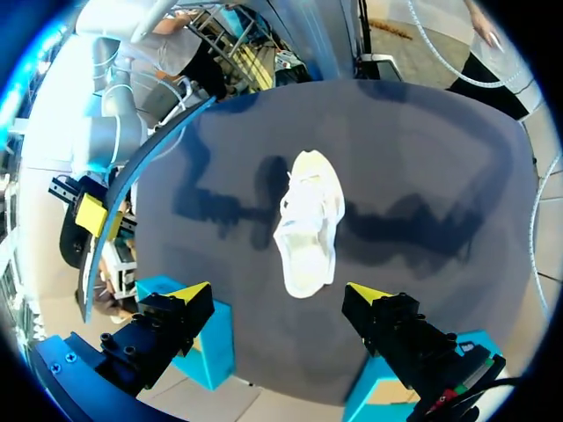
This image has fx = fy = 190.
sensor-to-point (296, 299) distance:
41.2 cm
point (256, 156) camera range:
46.4 cm
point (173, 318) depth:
6.0 cm
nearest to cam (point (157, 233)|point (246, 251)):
point (246, 251)
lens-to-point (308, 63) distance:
63.8 cm
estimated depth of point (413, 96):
30.1 cm
